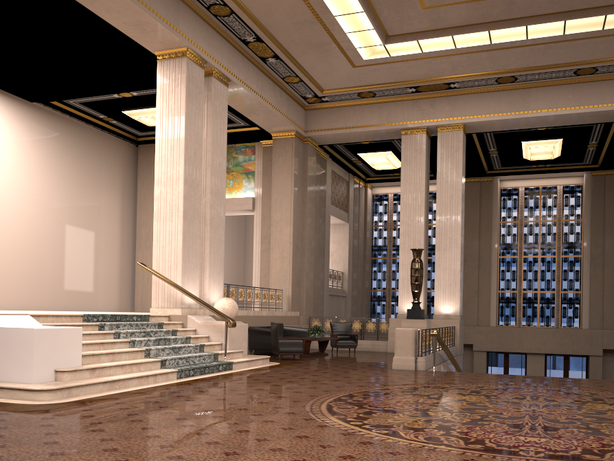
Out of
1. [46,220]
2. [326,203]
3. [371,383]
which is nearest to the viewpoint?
[371,383]

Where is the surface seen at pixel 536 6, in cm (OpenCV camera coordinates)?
(471, -455, 1298)

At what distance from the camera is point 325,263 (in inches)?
803

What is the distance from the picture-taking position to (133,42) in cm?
1264

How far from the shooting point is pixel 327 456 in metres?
4.33

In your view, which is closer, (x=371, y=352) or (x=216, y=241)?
(x=216, y=241)

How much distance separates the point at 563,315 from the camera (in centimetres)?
2215

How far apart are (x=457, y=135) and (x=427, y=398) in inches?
431

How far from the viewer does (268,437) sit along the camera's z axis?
4.98 meters

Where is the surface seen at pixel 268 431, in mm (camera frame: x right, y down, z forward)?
(-343, 1787, 5248)

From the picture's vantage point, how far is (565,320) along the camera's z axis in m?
22.1

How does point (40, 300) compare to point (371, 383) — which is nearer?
point (371, 383)

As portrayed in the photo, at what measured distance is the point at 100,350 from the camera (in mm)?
8900

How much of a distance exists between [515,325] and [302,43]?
545 inches

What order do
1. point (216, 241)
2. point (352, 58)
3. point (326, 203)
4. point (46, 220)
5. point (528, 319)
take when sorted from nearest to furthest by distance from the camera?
point (216, 241) < point (352, 58) < point (46, 220) < point (326, 203) < point (528, 319)

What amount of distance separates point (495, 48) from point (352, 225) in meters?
9.98

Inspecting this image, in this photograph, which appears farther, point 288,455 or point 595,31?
point 595,31

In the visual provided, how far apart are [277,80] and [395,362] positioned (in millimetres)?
8665

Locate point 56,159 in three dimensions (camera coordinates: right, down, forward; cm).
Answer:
(-681, -189, 1703)

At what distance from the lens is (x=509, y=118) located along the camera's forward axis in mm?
16502

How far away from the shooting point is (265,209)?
19.0 m

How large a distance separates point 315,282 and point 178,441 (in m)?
14.6

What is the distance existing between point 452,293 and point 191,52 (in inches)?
355
